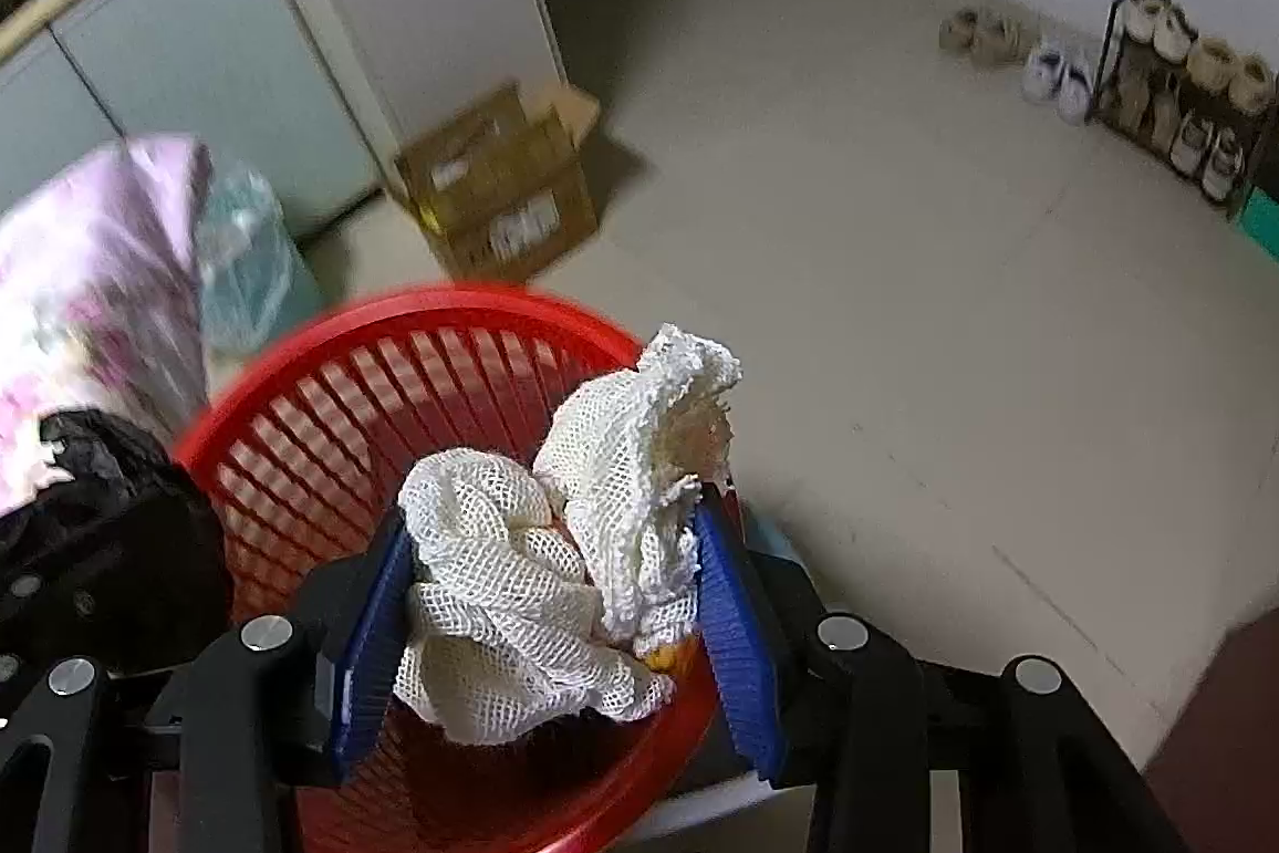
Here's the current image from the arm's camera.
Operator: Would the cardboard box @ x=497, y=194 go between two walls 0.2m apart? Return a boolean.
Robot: False
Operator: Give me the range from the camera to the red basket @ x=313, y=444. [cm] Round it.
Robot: Close to 26cm.
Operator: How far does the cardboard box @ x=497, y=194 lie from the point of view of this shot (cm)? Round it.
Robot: The cardboard box @ x=497, y=194 sits about 101cm away.
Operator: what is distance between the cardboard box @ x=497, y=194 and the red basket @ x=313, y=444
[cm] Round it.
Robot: Looks like 80cm.
